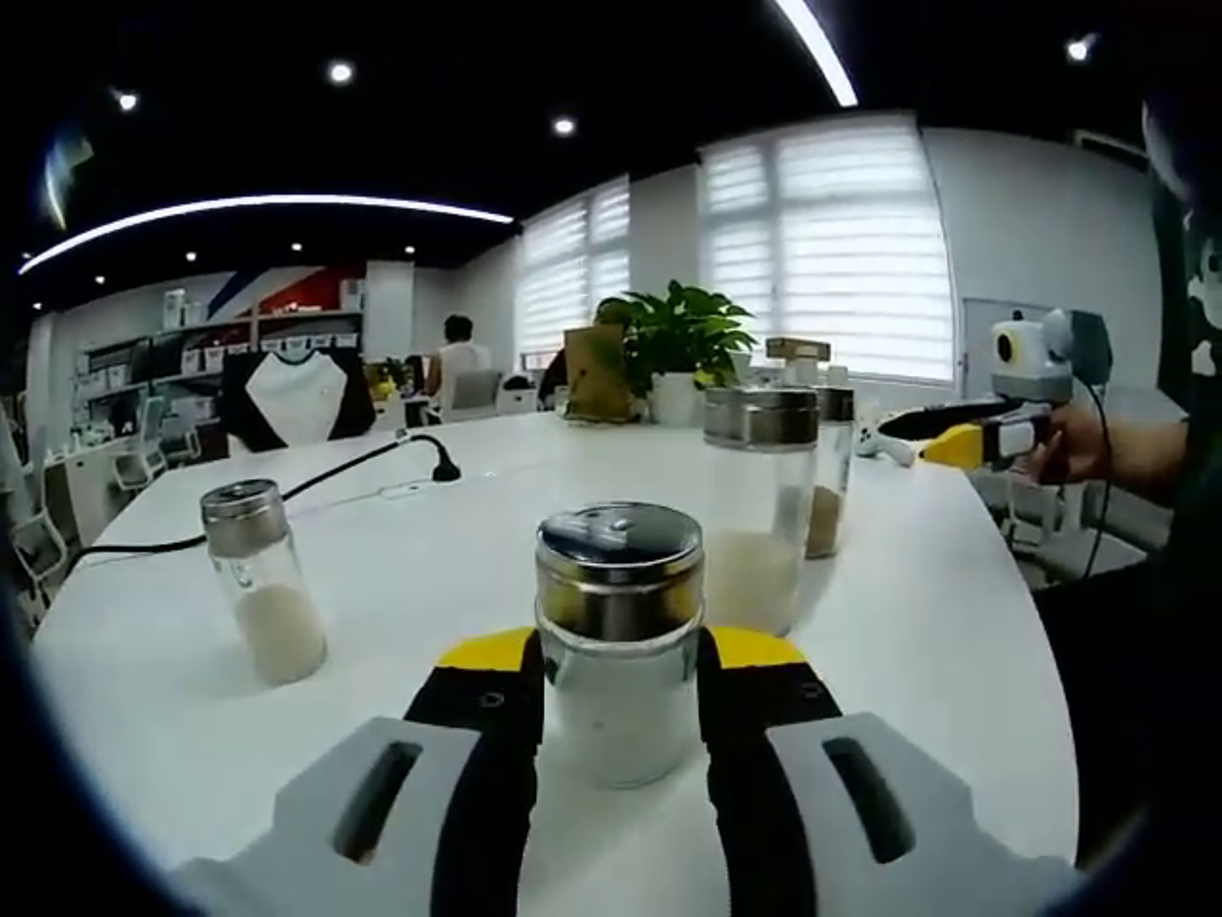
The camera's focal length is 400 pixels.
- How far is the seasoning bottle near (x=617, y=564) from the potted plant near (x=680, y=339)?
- about 88.3 cm
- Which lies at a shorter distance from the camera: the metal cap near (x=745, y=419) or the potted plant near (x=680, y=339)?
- the metal cap
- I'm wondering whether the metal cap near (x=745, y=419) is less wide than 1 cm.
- no
